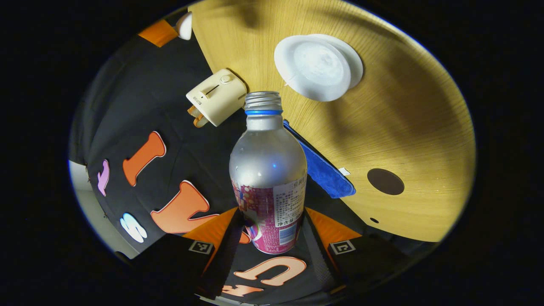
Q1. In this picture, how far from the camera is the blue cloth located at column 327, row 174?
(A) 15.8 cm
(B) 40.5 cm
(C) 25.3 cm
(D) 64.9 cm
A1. B

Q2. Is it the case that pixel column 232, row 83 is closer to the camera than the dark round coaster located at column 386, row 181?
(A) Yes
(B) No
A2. B

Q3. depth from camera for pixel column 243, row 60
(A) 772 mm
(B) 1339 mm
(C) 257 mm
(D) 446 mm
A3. C

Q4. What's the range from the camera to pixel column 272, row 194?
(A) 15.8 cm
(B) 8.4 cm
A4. B

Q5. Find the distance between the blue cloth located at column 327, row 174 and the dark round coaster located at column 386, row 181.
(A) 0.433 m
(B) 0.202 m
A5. B

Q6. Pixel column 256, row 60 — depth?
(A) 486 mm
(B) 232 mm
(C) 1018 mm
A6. B

